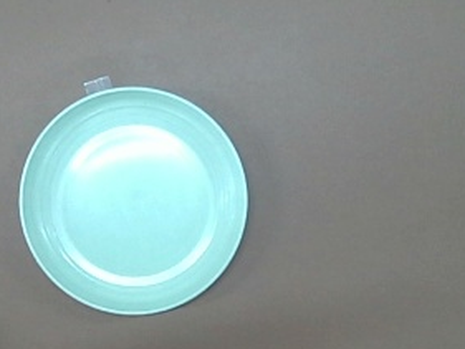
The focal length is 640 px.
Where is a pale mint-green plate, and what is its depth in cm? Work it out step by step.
Position in the image: (133, 179)
Edges: (20, 200), (247, 200)
Size in the image = 247 − 20 = 227 px
Real size ≈ 19.8 cm
Distance from the camera = focal length × real size ÷ size in the image = 640 × 19.8 ÷ 227 = 55.8 cm
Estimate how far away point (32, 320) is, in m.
0.592
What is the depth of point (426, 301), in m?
0.570
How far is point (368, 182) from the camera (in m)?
0.567
